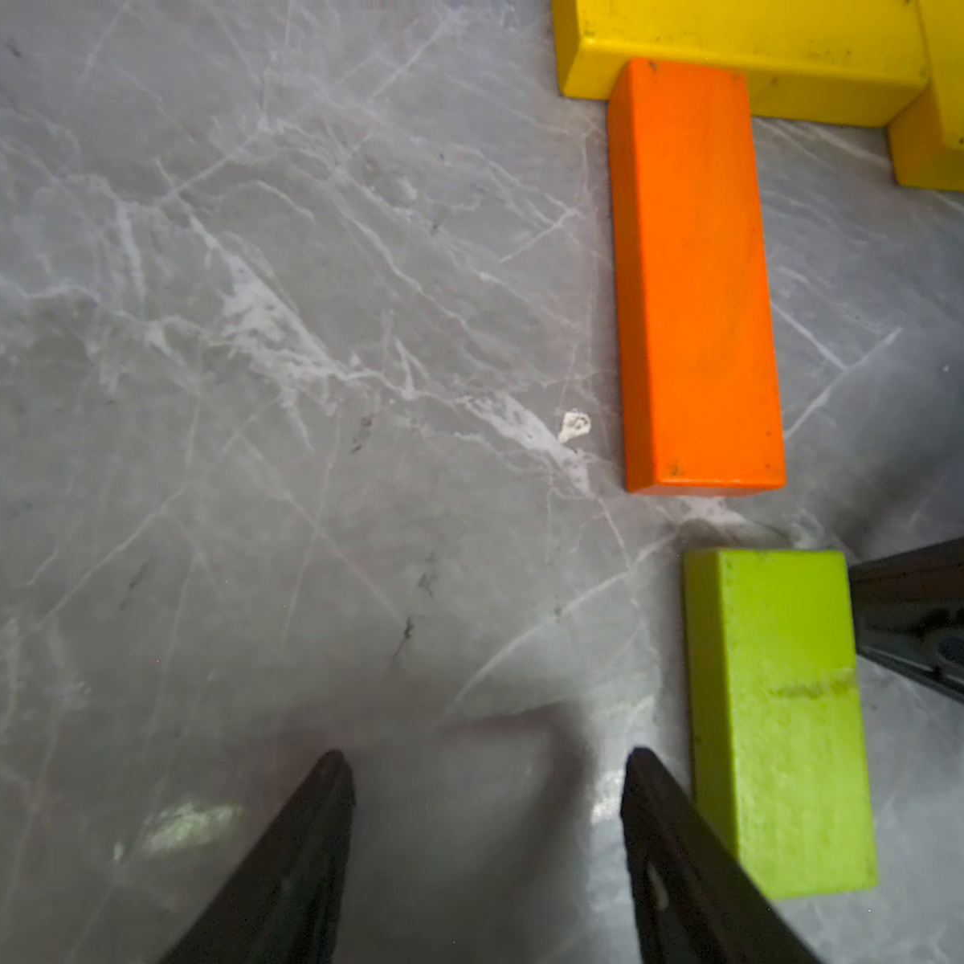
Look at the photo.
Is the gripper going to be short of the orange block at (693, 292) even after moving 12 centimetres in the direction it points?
no
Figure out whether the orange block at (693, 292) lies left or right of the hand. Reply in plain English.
To bring the tool in line with the orange block at (693, 292), nudge it right.
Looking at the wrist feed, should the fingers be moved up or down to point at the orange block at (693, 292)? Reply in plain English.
For the fingers to point right at the orange block at (693, 292), the wrist-cam view says move up.
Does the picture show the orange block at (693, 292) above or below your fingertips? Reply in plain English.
In the picture, the orange block at (693, 292) is above the fingertips.
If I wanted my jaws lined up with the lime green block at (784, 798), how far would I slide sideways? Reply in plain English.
The lateral offset of the lime green block at (784, 798) from the gripper fingertips is 5.4 centimetres to the right.
